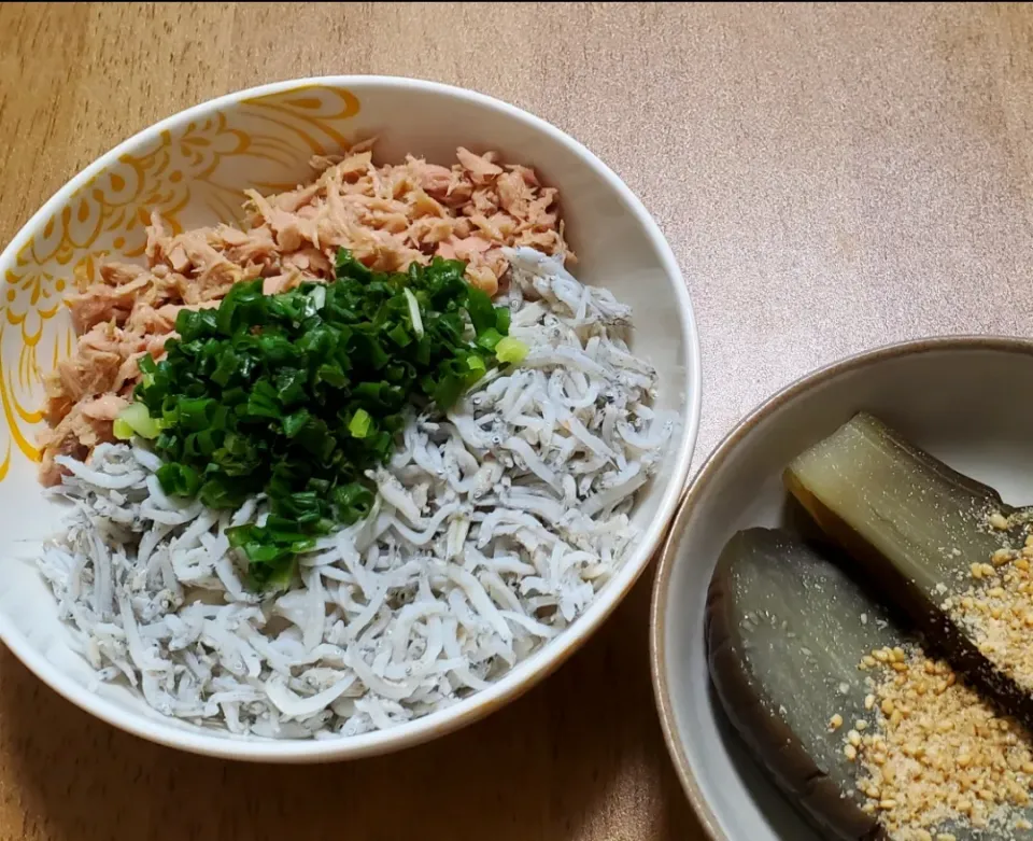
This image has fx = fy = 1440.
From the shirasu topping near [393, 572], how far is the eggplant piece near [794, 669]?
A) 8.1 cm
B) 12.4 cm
A
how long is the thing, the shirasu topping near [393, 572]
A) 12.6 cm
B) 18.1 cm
A
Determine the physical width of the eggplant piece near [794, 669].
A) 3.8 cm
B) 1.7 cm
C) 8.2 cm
A
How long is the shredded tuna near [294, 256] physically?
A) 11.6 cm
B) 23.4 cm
A
